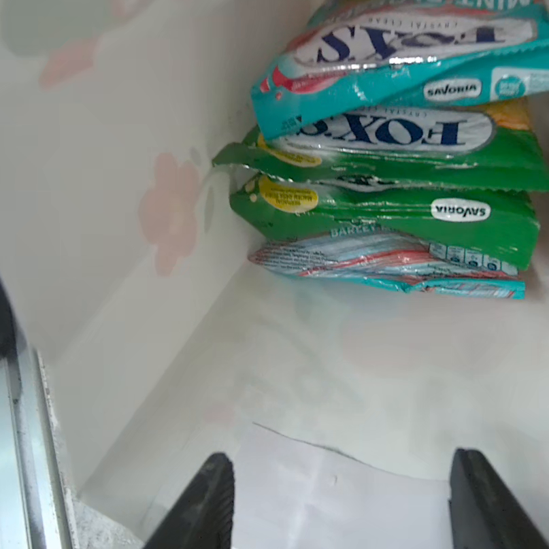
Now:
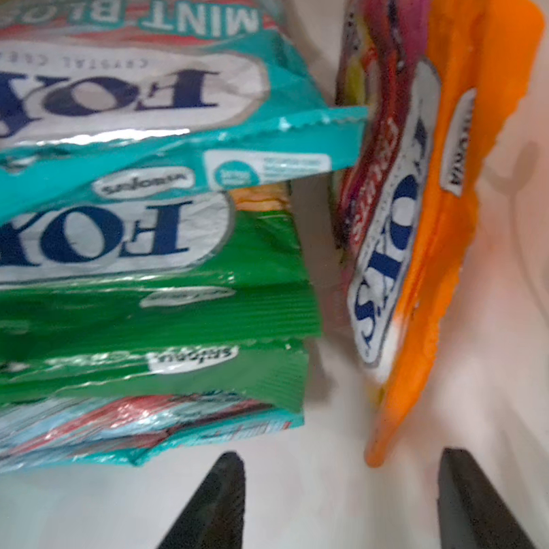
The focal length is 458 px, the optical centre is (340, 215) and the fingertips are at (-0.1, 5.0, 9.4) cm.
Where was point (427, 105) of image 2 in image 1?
out of view
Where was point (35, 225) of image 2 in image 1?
[373, 125]
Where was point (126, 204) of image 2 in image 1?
[427, 116]
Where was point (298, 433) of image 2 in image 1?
[517, 306]
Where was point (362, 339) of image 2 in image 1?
out of view
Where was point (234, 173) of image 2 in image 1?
[508, 85]
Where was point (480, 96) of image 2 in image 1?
out of view
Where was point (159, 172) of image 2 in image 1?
[462, 82]
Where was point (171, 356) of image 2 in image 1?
[446, 207]
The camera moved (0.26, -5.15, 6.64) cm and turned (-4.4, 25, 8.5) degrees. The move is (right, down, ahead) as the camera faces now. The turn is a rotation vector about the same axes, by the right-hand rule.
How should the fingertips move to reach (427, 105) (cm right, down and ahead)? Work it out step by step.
Match in image 1: out of view, so can't triangulate
Depth by eye: about 11.2 cm
Right of the camera: about 2.1 cm
Down from the camera: about -2.5 cm
Offset = (right, down, depth) - fingertips = (2.1, -2.5, 11.2) - (-0.1, 5.0, 9.4) = (2.2, -7.5, 1.8) cm
If I closed now, would that point be between the fingertips? no
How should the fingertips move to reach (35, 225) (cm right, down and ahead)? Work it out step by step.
Match in image 1: (373, 125)
Lens distortion: small, but non-square pixels can throw off triangulation
Depth by eye: about 12.0 cm
Right of the camera = (x - centre x) * depth / focal length = (35 - 340) * 12.0 / 458 = -8.0 cm
Down from the camera = (y - centre y) * depth / focal length = (225 - 215) * 12.0 / 458 = 0.3 cm
Offset = (right, down, depth) - fingertips = (-8.0, 0.3, 12.0) - (-0.1, 5.0, 9.4) = (-7.9, -4.7, 2.6) cm
If I closed now, would that point be between the fingertips? no
